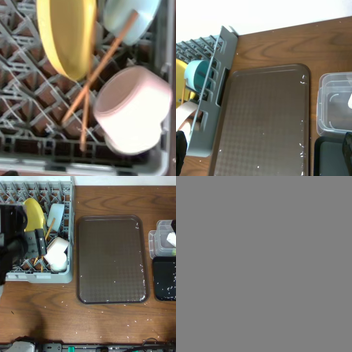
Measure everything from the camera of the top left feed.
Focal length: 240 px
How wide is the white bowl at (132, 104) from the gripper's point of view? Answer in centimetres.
11.1 centimetres

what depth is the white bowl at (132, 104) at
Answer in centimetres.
29.4 centimetres

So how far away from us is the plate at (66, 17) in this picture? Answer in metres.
0.338 metres

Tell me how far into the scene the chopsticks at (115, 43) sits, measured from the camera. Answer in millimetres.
339 millimetres

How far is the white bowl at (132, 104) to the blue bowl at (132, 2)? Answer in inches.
5.7 inches

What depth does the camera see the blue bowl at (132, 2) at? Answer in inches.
12.9 inches

